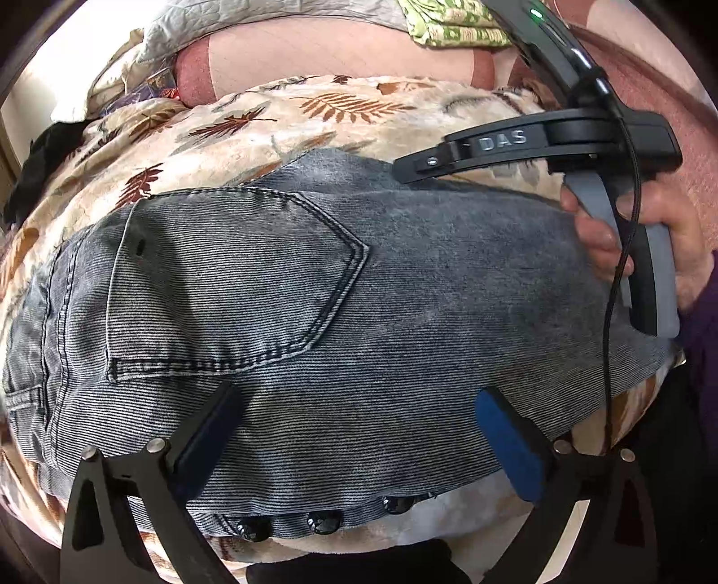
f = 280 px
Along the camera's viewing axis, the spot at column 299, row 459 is 9.1 centimeters out.
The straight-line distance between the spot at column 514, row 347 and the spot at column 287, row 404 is 11.3 centimeters.
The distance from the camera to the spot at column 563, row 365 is 12.1 centimeters.
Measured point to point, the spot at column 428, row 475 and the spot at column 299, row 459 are 5.1 centimeters apart.
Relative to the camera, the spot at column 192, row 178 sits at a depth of 21.7 centimeters.
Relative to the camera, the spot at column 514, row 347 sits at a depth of 12.5 centimeters.
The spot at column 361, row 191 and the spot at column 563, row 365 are 16.8 centimeters apart.
